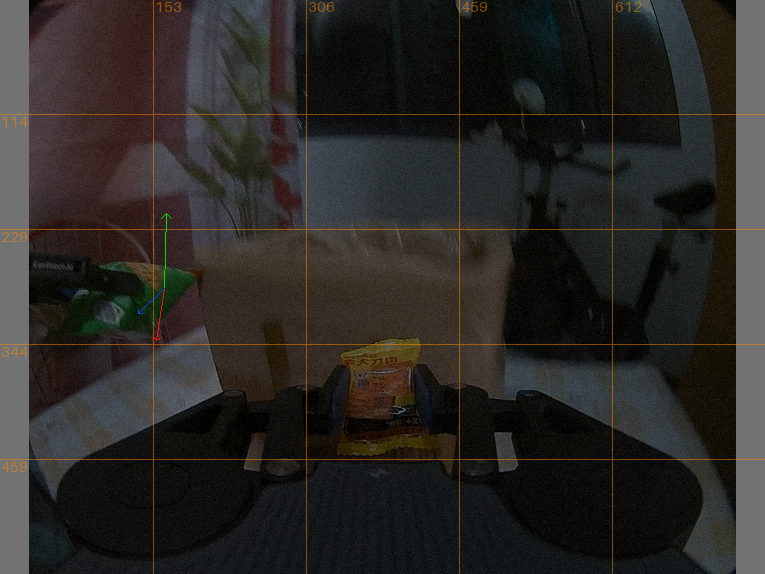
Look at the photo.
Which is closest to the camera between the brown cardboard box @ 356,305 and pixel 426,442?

pixel 426,442

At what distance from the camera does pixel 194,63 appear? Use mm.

548 millimeters

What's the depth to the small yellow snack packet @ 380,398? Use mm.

125 millimeters

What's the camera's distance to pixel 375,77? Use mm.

1351 millimeters

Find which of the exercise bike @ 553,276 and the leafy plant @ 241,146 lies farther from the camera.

the exercise bike

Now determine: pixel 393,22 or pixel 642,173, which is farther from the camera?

pixel 393,22

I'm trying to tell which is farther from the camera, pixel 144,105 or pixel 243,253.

pixel 144,105

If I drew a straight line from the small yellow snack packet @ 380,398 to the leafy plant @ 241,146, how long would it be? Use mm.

820 millimeters

